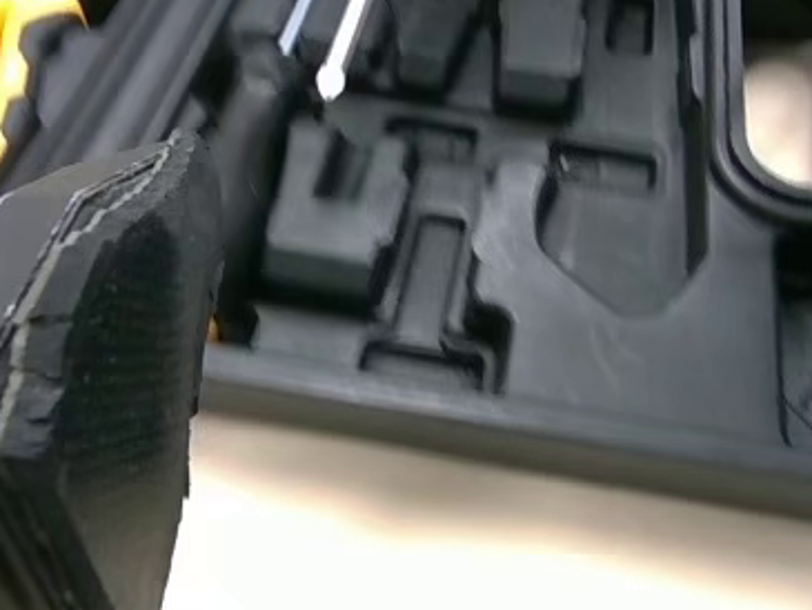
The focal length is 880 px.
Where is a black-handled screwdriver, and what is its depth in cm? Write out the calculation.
Pixel: (274, 79)
Opposite edges: (225, 106), (287, 124)
Size in the image = sqrt((287 - 225)**2 + (124 - 106)**2) = 65 px
True size ~ 1.6 cm
Depth = focal length * true size / size in the image = 880 * 1.6 / 65 = 21.7 cm
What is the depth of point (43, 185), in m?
0.075
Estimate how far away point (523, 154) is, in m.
0.235
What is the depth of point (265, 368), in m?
0.177
